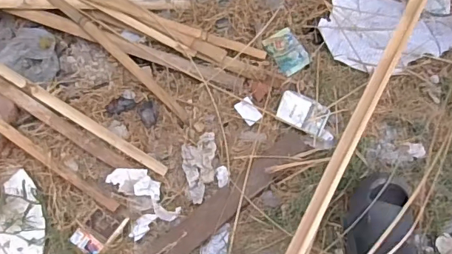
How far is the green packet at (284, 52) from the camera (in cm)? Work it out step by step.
Edges: (275, 32), (300, 71)
Physical size ≈ 9.7 cm
Size in pixels = √((300 - 275)² + (71 - 32)²) = 46 px
Focal length ≈ 460 px
Distance from the camera = focal length × physical size / size in pixels = 460 × 9.7 / 46 = 97.0 cm
